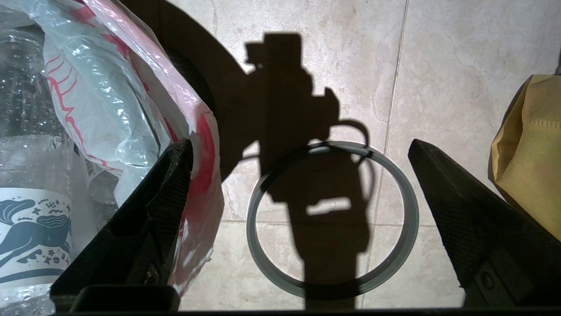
The depth of the spot at <175, 27> is 34.7 cm.
In this image, the spot at <215, 288> is behind the spot at <516, 50> by roughly 9.5 cm.
The photo places the spot at <298, 165> at a depth of 40.1 cm.
The spot at <346, 245> is at a depth of 44.0 cm.
The distance of the spot at <541, 215> from the spot at <516, 50> is about 21.9 cm.
The Euclidean distance from the spot at <215, 288> to the spot at <175, 27> measures 39.0 cm.
The camera is separated from the spot at <223, 269> by 44.7 cm.
The depth of the spot at <541, 215> is 36.1 cm.
